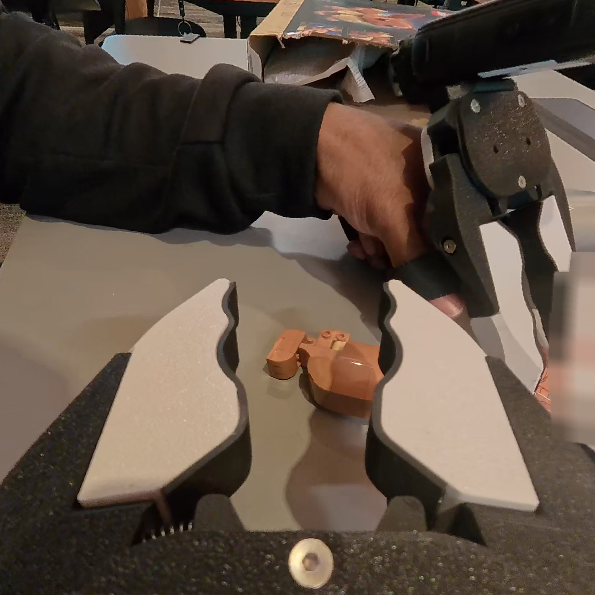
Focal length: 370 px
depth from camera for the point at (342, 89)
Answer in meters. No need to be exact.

About 0.49 m from the camera.

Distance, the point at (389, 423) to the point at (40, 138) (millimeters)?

They're about 296 mm apart.

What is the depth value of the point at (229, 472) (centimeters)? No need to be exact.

That's 7 cm.

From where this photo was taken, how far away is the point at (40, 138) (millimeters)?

About 258 mm.

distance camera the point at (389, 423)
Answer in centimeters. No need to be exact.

I'd estimate 7 cm.

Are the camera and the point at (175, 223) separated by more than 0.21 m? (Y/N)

Y.

